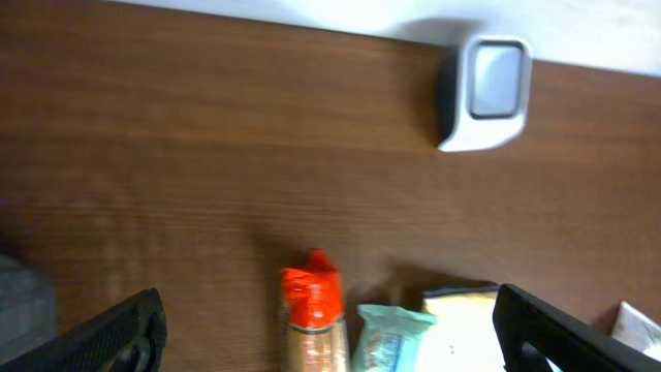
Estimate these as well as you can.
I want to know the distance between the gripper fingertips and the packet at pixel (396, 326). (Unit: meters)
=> 0.299
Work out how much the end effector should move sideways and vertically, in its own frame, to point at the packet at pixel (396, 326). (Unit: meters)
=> right: 0.070, then down: 0.222
